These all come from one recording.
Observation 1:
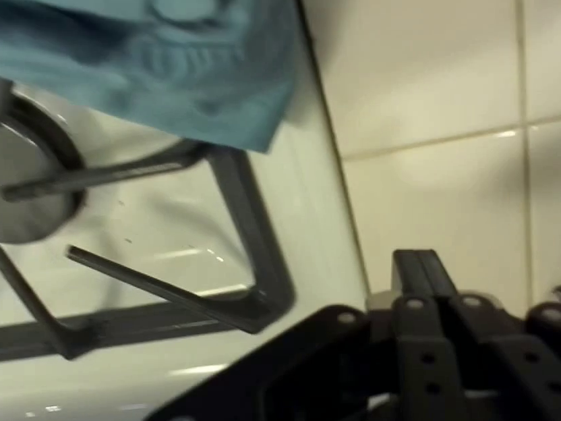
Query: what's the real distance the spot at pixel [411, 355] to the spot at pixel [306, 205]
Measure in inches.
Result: 6.3
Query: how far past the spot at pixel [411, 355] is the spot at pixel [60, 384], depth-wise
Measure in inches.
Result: 9.4
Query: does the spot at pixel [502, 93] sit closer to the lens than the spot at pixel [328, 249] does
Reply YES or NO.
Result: YES
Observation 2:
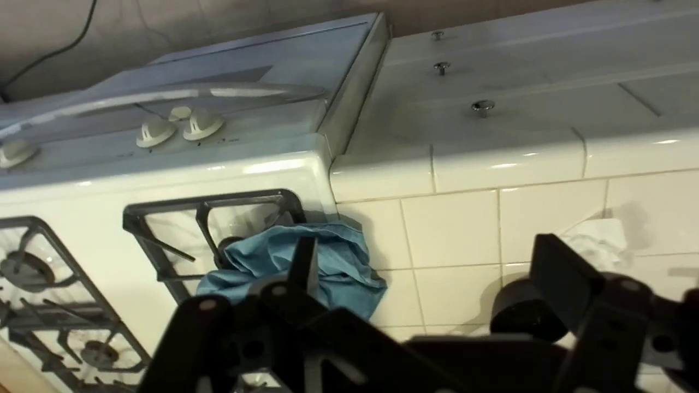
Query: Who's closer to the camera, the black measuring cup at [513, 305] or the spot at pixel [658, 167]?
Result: spot at pixel [658, 167]
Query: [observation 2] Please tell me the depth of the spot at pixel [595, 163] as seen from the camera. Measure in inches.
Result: 16.7
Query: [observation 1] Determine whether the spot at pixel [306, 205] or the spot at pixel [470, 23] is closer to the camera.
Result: spot at pixel [470, 23]
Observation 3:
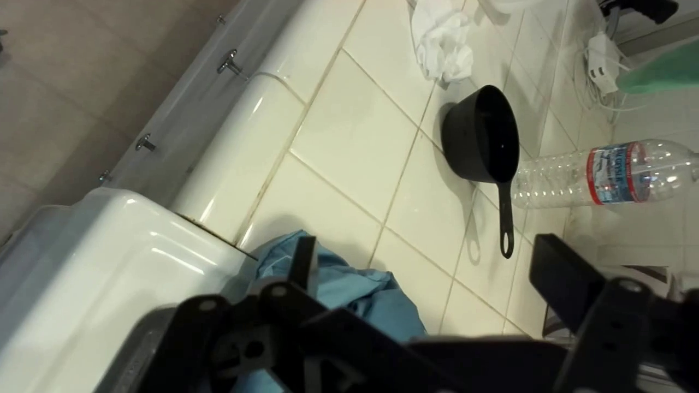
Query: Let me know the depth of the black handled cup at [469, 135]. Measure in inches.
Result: 15.3
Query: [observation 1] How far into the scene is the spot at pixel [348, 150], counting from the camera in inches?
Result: 9.1
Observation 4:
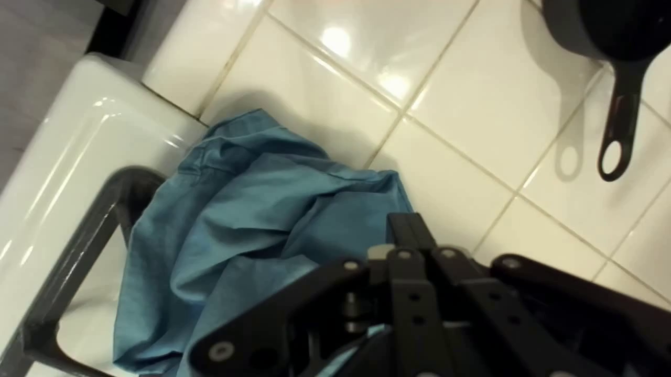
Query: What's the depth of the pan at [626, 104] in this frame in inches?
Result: 9.9
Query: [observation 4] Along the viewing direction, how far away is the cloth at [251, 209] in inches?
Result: 8.4
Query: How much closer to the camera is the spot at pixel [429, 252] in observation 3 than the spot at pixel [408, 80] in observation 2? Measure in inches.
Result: 13.0
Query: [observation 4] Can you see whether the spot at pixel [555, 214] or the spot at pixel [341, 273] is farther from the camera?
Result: spot at pixel [555, 214]
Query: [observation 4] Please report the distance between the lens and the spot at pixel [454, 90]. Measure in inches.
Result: 10.8
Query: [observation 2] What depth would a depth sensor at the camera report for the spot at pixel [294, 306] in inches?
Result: 4.2
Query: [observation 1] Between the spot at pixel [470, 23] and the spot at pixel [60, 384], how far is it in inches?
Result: 12.6
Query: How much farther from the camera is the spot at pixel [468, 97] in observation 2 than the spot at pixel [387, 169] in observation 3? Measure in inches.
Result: 9.1
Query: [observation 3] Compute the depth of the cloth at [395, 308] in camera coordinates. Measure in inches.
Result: 10.7
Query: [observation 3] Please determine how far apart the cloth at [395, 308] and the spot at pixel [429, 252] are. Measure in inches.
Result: 5.1
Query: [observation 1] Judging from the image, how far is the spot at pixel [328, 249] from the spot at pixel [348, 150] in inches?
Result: 2.4
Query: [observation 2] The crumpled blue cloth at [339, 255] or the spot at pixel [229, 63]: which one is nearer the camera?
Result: crumpled blue cloth at [339, 255]
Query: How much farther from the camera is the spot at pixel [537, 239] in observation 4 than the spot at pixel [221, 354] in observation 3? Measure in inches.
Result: 8.7
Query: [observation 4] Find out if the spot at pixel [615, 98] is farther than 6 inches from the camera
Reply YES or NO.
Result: YES
